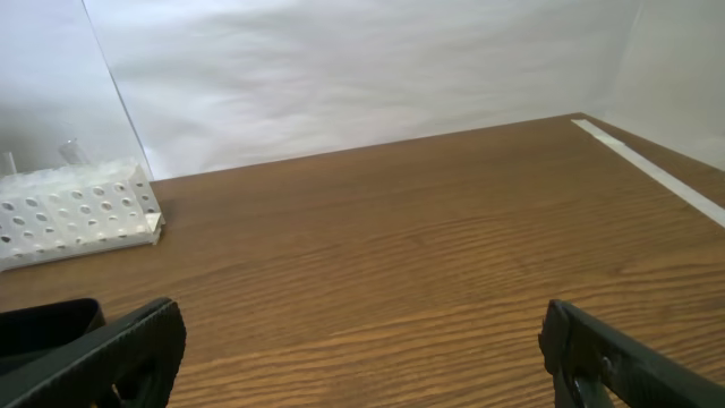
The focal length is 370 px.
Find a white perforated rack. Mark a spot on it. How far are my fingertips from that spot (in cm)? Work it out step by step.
Where the fingertips would meet: at (361, 321), depth ≈ 9.9 cm
White perforated rack: at (79, 210), depth ≈ 41.9 cm
Ahead = object depth - fingertip depth = 41.9 - 9.9 = 32.0 cm
Right of the fingertips ≈ -32.0 cm
Down from the fingertips ≈ -2.7 cm
Total distance = √(ahead² + right² + down²) = √(32.0² + (-32.0)² + (-2.7)²) = 45.3 cm
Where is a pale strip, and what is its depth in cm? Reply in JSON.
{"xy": [677, 187], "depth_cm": 46.2}
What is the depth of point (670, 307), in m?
0.308
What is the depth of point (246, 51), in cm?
53.9
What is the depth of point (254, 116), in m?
0.588
